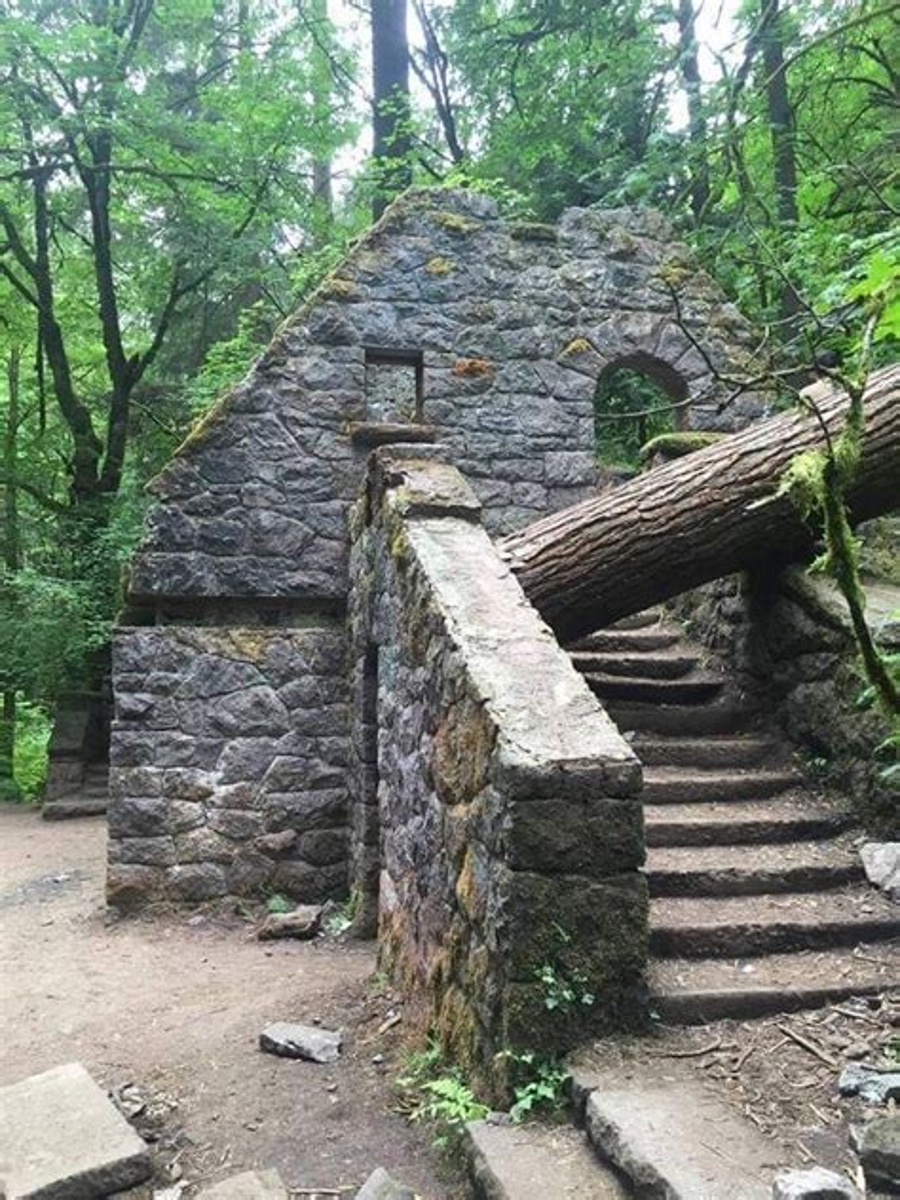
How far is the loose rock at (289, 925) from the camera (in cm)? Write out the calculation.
Opposite edges: (257, 928), (321, 927)
Actual span ≈ 35.7 cm
Span in the image = √((321 - 257)² + (928 - 927)²) = 64 px
Focal length ≈ 930 px
Depth = focal length × actual span / span in the image = 930 × 35.7 / 64 = 518.8 cm
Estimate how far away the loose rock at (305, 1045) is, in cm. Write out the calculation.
Opposite edges: (259, 1034), (341, 1049)
Actual span ≈ 31.8 cm
Span in the image = √((341 - 259)² + (1049 - 1034)²) = 83 px
Depth = focal length × actual span / span in the image = 930 × 31.8 / 83 = 356.3 cm
